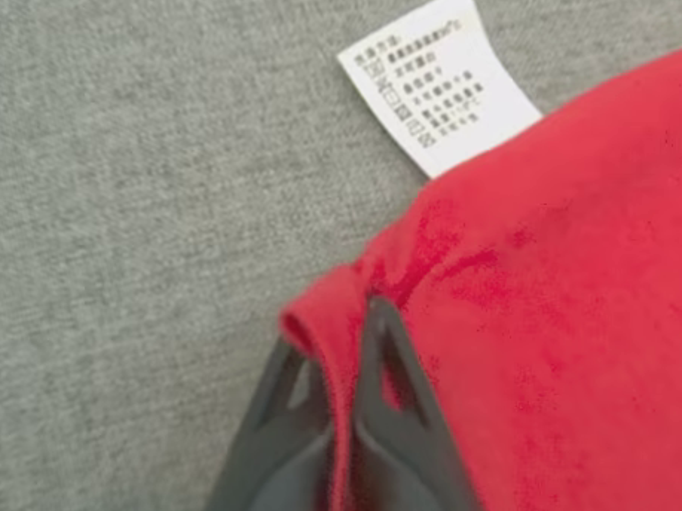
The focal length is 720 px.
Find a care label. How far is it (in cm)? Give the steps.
Location: (437, 77)
Edges: (398, 18), (478, 154)
Span in pixels = √((478 - 398)² + (154 - 18)²) = 158 px
Real span ≈ 2.9 cm
Depth = focal length · real span / span in pixels = 720 · 2.9 / 158 = 13.2 cm
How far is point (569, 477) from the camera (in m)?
0.113
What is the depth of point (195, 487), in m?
0.106
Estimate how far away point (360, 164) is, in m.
0.122
